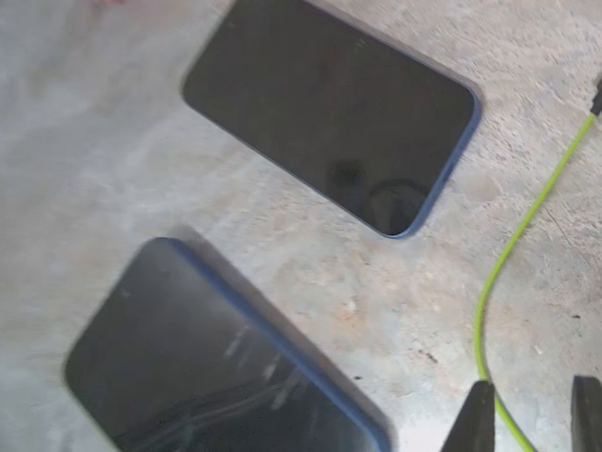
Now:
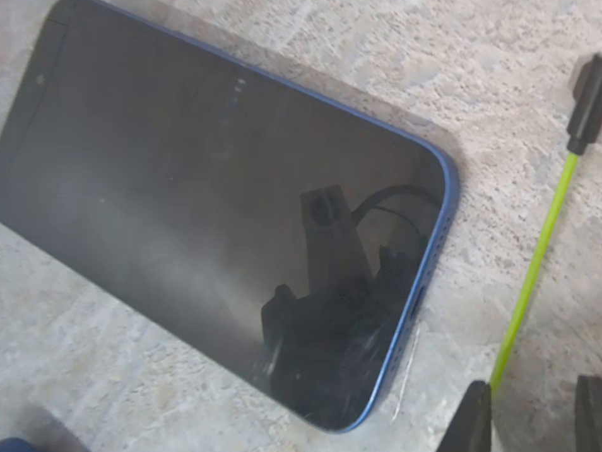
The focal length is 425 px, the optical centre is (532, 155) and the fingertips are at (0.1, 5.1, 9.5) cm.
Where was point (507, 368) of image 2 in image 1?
[495, 214]
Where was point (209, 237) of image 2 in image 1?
[328, 125]
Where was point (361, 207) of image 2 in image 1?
[424, 118]
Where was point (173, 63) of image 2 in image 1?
[321, 26]
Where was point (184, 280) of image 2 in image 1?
[307, 149]
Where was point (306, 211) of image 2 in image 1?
[390, 118]
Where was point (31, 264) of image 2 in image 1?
[194, 138]
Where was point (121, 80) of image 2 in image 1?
[285, 32]
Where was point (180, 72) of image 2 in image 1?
[325, 32]
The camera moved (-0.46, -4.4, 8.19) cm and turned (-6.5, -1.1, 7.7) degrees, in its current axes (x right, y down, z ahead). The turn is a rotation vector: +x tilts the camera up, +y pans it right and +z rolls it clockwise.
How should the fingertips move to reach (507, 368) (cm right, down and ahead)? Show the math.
Same point in image 1: (495, 214)
Lens distortion: small
With the camera's turn undone = (495, 214) rotated by (6.5, 1.1, -7.7) degrees = (508, 169)
Shift in y = 169 − 368 = -199 px
Pixels from centre = 169 − 155 = 14 px
Depth = (focal length × move down − pixels from centre × move ahead) ÷ shift = (425 × (-4.4) − 14 × 8.19) ÷ (-199) = (-1870 − 114.66) ÷ (-199) = -1984.66 ÷ (-199) = 10.0 cm
Right of the camera ≈ -0.6 cm
Down from the camera ≈ 4.7 cm
Offset = (right, down, depth) − fingertips = (-0.6, 4.7, 10.0) − (0.1, 5.1, 9.5) = (-0.7, -0.4, 0.5) cm
Would closing now pinch that exact spot? maybe
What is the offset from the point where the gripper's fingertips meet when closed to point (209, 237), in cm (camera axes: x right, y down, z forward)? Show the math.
Same point in image 1: (328, 125)
Lens distortion: small
With the camera's turn undone = (328, 125) rotated by (6.5, 1.1, -7.7) degrees = (330, 104)
Shift in y = 104 − 237 = -133 px
Pixels from centre = 104 − 155 = -51 px
Depth = (focal length × move down − pixels from centre × move ahead) ÷ shift = (425 × (-4.4) − (-51) × 8.19) ÷ (-133) = (-1870 − (-417.69)) ÷ (-133) = -1452.31 ÷ (-133) = 10.9 cm
Right of the camera ≈ -8.3 cm
Down from the camera ≈ 1.9 cm
Offset = (right, down, depth) − fingertips = (-8.3, 1.9, 10.9) − (0.1, 5.1, 9.5) = (-8.4, -3.2, 1.4) cm
Would closing now pinch that exact spot? no
